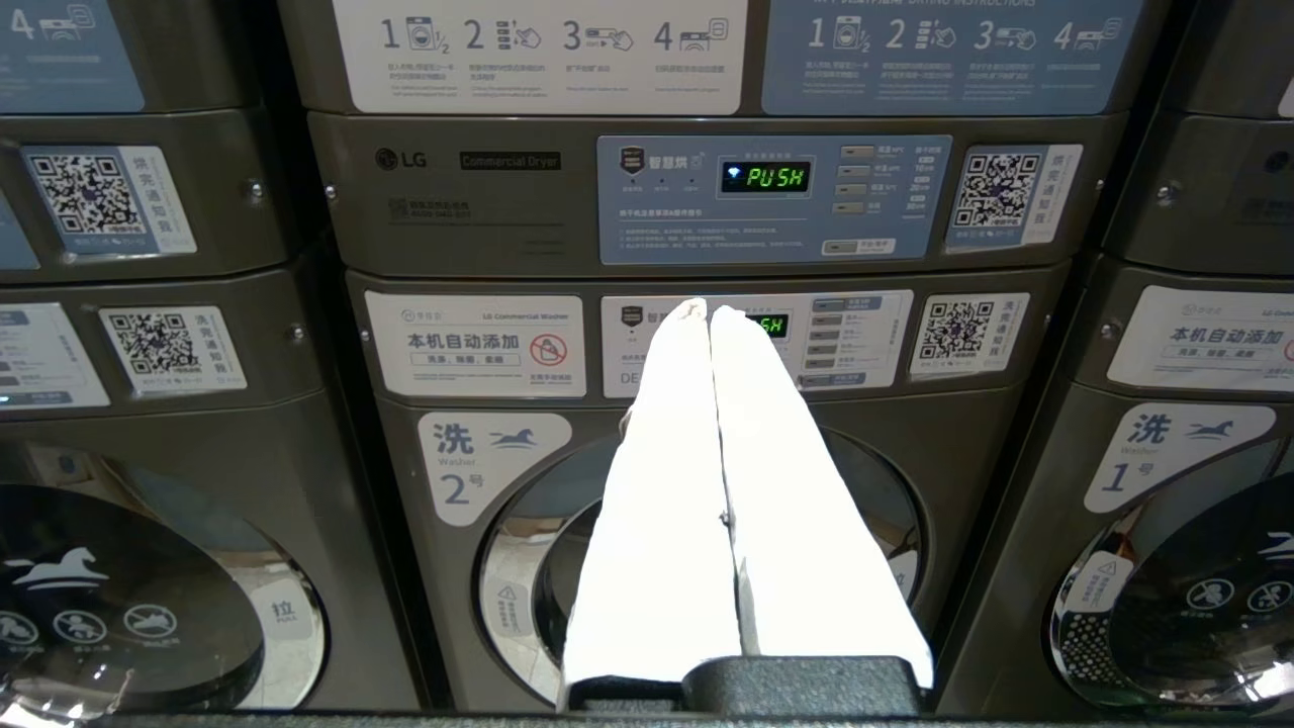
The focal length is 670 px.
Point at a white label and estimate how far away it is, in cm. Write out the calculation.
Pixel: (447, 57)
Edge pixels: (344, 57), (743, 57)
Span in the image = 743 - 344 = 399 px
Actual span ≈ 28.4 cm
Depth = focal length · actual span / span in the image = 670 · 28.4 / 399 = 47.7 cm
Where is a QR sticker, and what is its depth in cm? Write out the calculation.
Pixel: (999, 175)
Edge pixels: (997, 154), (997, 226)
Span in the image = 226 - 154 = 72 px
Actual span ≈ 6.2 cm
Depth = focal length · actual span / span in the image = 670 · 6.2 / 72 = 57.7 cm
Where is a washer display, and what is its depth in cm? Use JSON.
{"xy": [1134, 564], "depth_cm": 77.8}
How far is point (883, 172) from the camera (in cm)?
53.2
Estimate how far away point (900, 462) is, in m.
0.709
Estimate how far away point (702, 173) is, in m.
0.521
